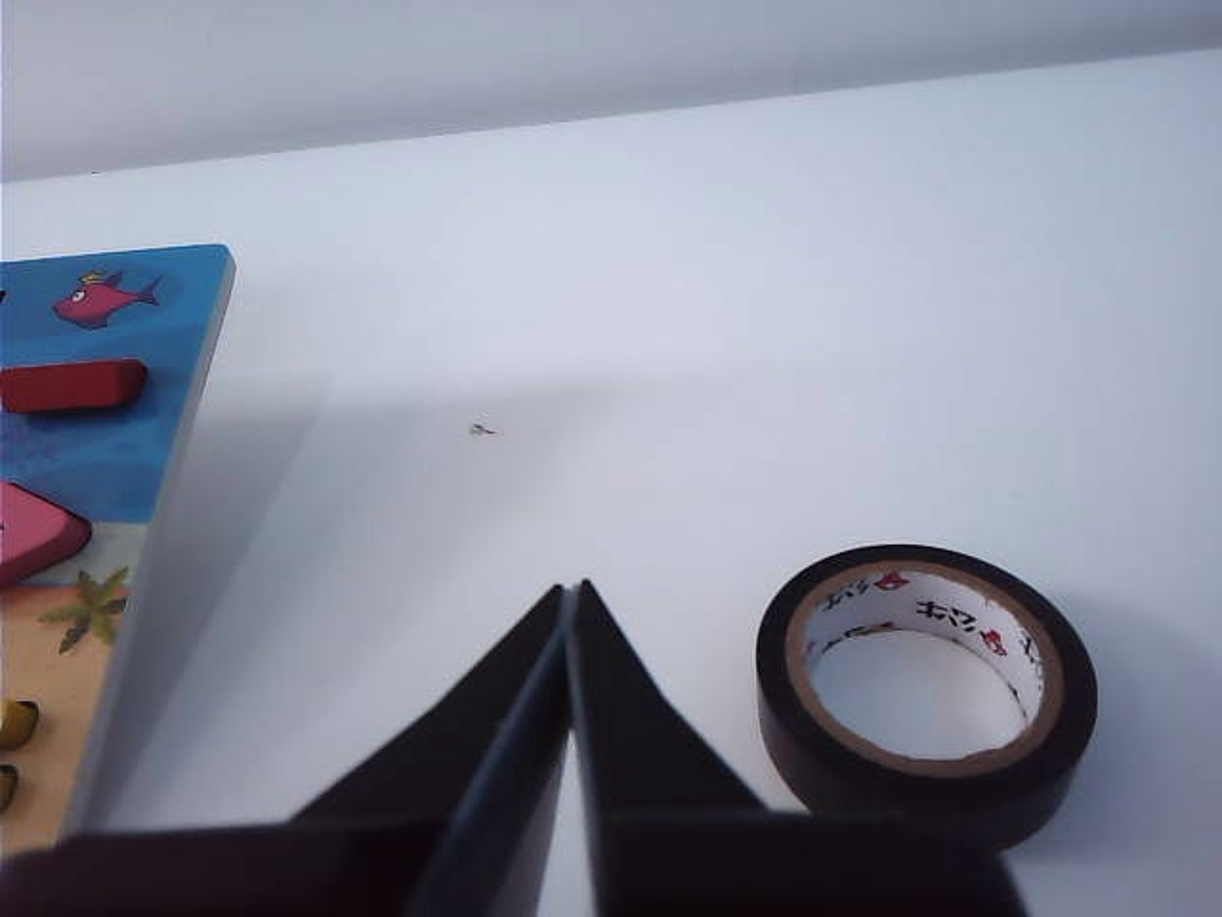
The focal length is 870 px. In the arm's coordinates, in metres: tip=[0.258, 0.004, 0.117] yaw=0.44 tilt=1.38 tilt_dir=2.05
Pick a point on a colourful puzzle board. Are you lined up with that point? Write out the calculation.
Colourful puzzle board: at (149, 306)
Where the gripper would land if lowered vertically: (606, 821)
Error right in the image ~ -0.127 m
Error up in the image ~ 0.125 m
Image right, in the arm's axes = (cos(yaw), sin(yaw)) = (cos(0.44), sin(0.44)) = (0.905, 0.426)
Image up, in the arm's axes = (-sin(yaw), cos(yaw)) = (-0.426, 0.905)
Move = error right * image right + error up * image up = -0.127 * (0.905, 0.426) + 0.125 * (-0.426, 0.905) = (-0.168, 0.059) m
Goal = tip + move = (0.258, 0.004) + (-0.168, 0.059) = (0.090, 0.063) m
Length of the move = sqrt((-0.168)**2 + 0.059**2) = 0.178 m
Lined up (within 0.02 m)? 0.178 >= 0.02, so no
